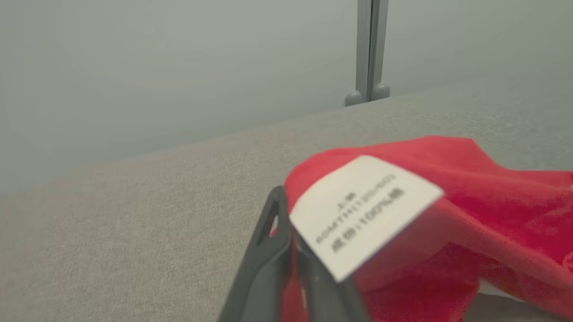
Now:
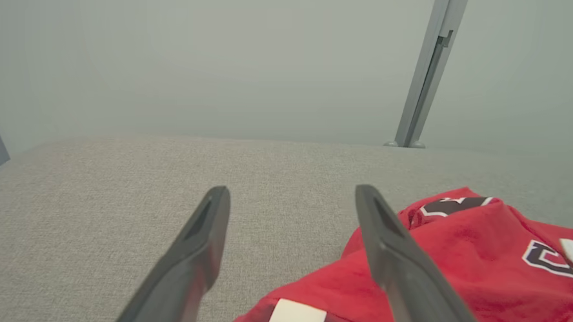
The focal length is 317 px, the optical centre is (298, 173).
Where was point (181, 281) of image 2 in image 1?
on the gripper
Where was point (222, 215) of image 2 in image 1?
moved
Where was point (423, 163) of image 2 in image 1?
[386, 121]
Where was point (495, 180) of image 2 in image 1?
[468, 119]
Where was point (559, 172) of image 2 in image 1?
[534, 88]
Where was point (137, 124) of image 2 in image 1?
[74, 150]
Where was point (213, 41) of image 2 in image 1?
[121, 36]
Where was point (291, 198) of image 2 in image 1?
[242, 215]
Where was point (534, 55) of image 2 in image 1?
out of view
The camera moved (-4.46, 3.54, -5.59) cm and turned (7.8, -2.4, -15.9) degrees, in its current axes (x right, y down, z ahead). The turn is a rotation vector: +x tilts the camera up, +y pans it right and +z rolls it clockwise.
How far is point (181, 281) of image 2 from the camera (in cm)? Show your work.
In image 1: it moves with the camera, so can't triangulate
Depth by eye ≈ 7.0 cm
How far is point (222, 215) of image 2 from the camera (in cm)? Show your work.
In image 1: it moved, so can't triangulate
Depth by eye ≈ 9.4 cm
